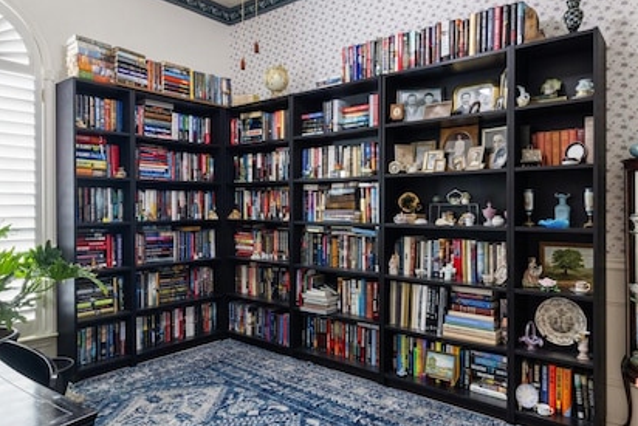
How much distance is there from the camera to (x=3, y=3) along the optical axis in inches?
117

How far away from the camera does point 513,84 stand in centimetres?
241

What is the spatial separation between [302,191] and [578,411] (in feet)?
7.52

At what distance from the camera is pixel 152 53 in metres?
3.79

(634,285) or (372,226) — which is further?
(372,226)

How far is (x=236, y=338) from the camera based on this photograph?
400cm

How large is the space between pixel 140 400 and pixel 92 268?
0.98m

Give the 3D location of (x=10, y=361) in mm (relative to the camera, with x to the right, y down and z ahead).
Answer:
(-1301, 626, 1943)

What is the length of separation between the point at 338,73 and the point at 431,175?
1334 millimetres

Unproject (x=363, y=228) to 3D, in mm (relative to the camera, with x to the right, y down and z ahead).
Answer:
(323, 110, 3198)

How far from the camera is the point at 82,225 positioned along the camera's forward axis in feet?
10.4

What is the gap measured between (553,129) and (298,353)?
2.40 metres

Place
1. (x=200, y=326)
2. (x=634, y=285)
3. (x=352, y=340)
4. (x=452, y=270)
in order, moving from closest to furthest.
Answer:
(x=634, y=285) → (x=452, y=270) → (x=352, y=340) → (x=200, y=326)

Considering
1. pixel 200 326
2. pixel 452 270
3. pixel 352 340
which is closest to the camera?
pixel 452 270

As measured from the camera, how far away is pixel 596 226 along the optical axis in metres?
2.22

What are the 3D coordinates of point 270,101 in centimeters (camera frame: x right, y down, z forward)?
(-39, -91, 361)

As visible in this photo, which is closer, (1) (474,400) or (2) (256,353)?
(1) (474,400)

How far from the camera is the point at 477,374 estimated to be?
2717 millimetres

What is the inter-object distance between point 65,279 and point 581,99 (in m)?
3.14

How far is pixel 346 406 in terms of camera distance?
8.91 ft

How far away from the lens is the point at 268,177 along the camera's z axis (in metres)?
3.75

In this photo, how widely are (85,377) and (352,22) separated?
328cm
